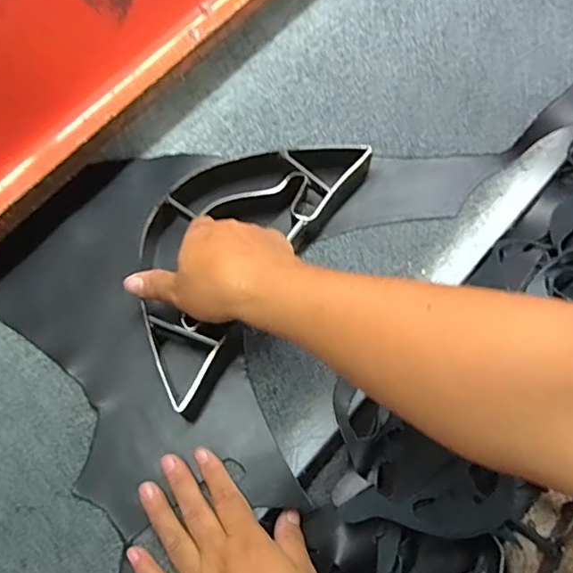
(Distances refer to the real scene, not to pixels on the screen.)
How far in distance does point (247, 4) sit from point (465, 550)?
0.500 m

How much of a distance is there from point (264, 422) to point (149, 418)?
91mm

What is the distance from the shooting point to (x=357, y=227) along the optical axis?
19.37 inches

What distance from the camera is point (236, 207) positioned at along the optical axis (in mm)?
475

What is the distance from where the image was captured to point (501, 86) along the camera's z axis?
0.547 meters

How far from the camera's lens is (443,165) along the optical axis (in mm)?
516

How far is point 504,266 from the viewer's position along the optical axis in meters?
0.468

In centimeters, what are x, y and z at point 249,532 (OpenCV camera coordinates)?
(-2.6, 16.9, 37.1)

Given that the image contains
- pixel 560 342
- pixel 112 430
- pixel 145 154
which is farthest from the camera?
pixel 145 154

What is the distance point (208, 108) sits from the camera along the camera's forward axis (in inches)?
21.91

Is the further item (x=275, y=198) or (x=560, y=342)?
(x=275, y=198)

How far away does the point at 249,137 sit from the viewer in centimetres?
53.9

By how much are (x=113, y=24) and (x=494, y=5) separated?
0.397m

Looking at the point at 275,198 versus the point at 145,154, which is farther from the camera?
the point at 145,154

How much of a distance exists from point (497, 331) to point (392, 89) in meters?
0.360

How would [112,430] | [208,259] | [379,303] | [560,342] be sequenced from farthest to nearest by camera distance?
[112,430] → [208,259] → [379,303] → [560,342]

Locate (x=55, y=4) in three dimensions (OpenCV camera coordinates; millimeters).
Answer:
(-165, -201, 402)

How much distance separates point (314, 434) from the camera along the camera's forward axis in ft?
1.379

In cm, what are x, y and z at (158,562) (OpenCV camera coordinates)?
(-9.1, 19.5, 38.1)

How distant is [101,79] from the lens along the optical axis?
0.468 meters

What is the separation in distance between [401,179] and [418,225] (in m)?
0.050

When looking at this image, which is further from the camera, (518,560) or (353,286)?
(518,560)

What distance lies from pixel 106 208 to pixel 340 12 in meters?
0.326
